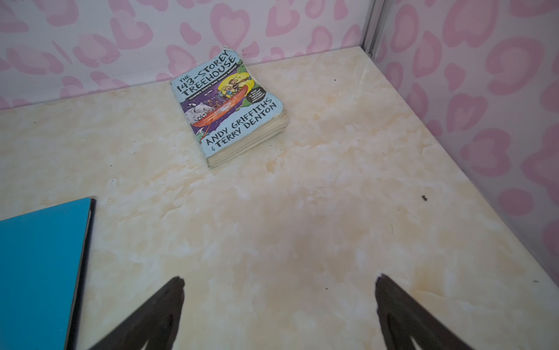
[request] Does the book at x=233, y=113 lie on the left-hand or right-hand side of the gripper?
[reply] left
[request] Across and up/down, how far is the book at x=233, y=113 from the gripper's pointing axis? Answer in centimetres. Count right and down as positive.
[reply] -6.2, -3.3
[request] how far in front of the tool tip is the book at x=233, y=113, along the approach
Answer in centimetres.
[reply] 23.9
